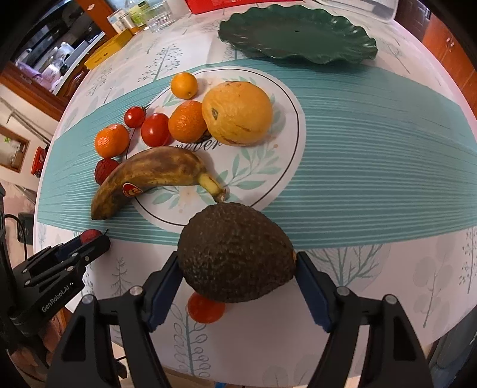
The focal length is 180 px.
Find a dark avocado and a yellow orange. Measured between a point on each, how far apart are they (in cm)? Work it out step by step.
Dark avocado: at (236, 252), depth: about 8.3 cm
Yellow orange: at (237, 113), depth: about 11.1 cm
Gap in the image plane: about 8.3 cm
Depth gap = 11.1 - 8.3 = 2.8 cm
Distance = sqrt(gap in the image plane^2 + depth gap^2) = sqrt(8.3^2 + 2.8^2) = 8.8 cm
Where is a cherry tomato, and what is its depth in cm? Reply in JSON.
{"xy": [206, 309], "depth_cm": 11.1}
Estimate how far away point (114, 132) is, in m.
0.155
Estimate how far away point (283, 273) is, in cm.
8.9
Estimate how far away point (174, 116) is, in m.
0.140
